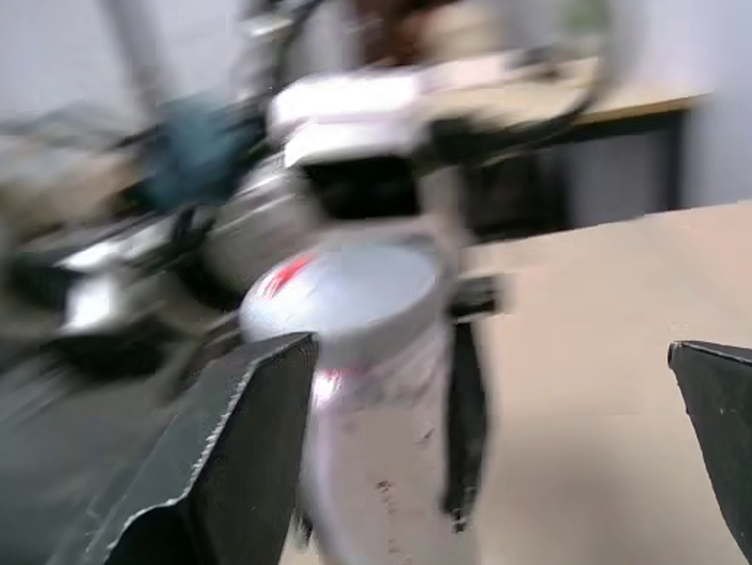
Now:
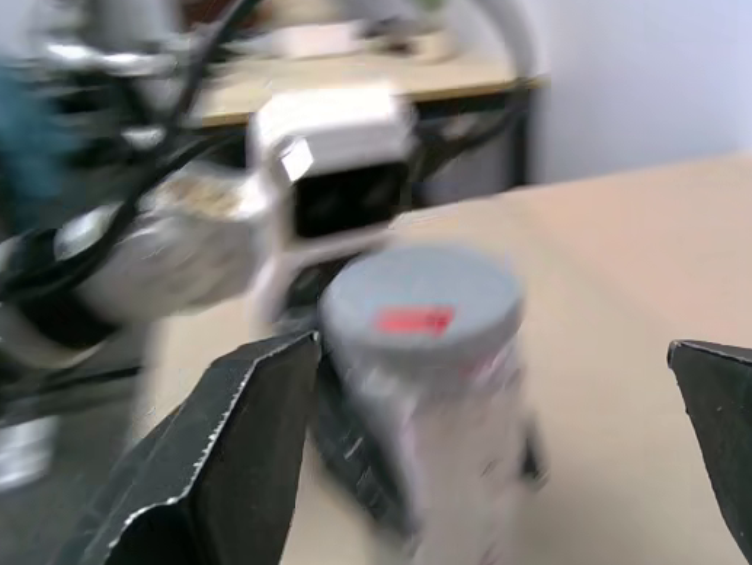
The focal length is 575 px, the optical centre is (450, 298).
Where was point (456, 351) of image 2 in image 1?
moved
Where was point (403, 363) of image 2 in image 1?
moved
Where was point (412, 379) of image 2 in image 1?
moved
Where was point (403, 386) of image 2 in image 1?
moved
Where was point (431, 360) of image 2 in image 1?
moved
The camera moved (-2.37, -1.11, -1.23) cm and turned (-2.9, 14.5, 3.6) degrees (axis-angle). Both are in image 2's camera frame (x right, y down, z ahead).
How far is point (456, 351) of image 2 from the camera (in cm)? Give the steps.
In image 1: it moved, so can't triangulate
Depth ≈ 14.3 cm
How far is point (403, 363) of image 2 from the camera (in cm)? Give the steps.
In image 1: it moved, so can't triangulate
Depth ≈ 14.3 cm
